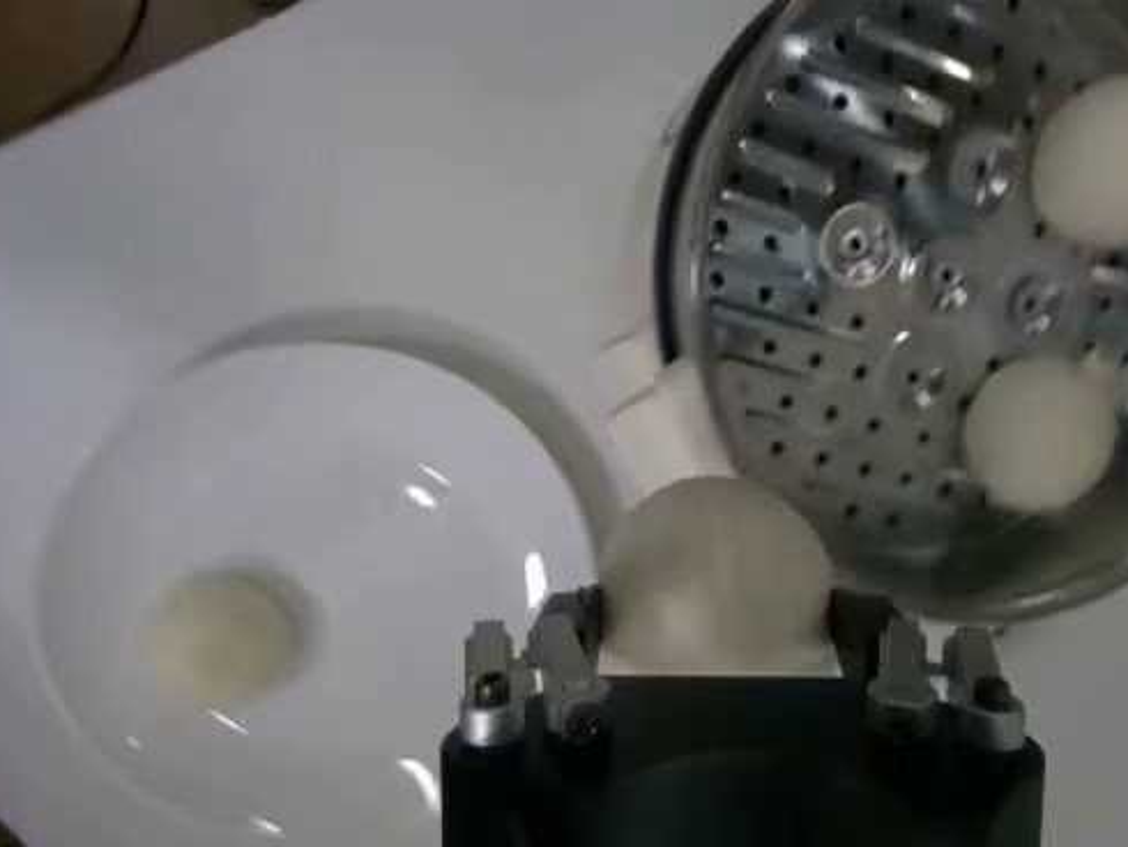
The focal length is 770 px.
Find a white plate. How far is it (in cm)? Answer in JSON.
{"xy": [321, 466], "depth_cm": 45.4}
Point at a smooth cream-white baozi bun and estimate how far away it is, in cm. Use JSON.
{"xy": [1119, 148], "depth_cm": 33.6}
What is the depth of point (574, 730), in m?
0.14
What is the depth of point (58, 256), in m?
0.40
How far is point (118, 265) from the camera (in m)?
0.41
